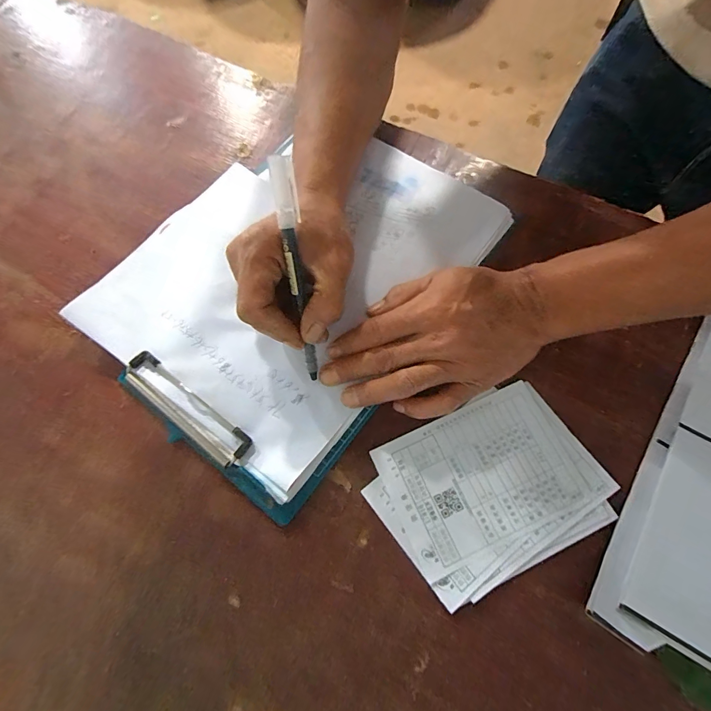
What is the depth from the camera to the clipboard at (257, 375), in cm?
32.0
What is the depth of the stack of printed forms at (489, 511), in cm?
27.1
